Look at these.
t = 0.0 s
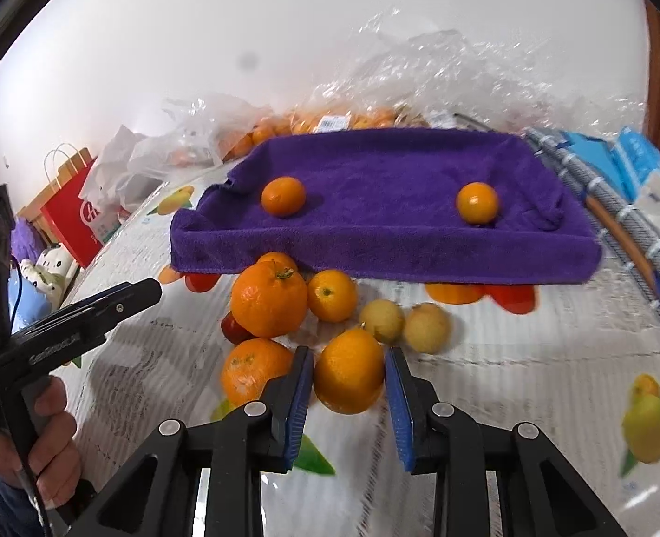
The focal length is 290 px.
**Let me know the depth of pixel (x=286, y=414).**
Close to 2.9 inches.

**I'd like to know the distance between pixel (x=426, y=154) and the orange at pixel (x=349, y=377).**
Roughly 11.6 inches.

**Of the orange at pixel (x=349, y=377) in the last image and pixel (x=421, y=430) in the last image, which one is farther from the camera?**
Probably the orange at pixel (x=349, y=377) in the last image.

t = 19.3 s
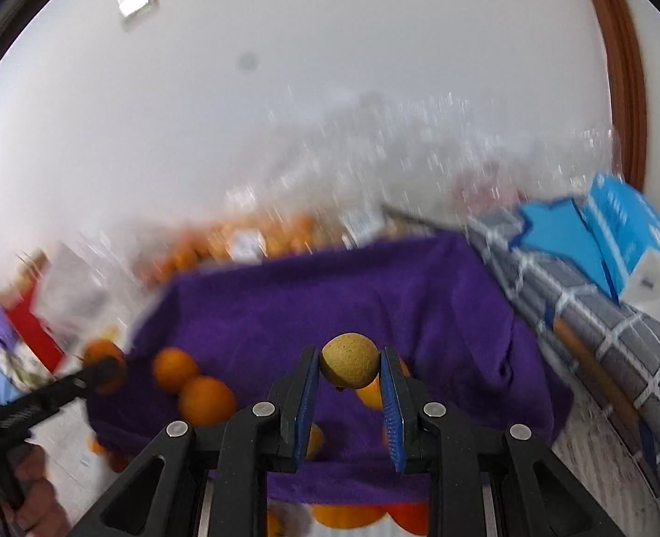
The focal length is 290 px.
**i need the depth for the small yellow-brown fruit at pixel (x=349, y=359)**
That's 4.2 inches.

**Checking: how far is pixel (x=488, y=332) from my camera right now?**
6.2 inches from the camera.

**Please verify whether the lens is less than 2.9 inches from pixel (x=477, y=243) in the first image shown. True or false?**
false

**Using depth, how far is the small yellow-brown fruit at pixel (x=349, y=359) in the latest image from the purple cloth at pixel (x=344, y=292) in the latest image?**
Estimated: 6.3 inches.

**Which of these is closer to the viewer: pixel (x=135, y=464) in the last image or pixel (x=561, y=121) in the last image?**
Should be pixel (x=135, y=464) in the last image.

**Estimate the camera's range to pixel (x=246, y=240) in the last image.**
Estimated at 14.3 inches.

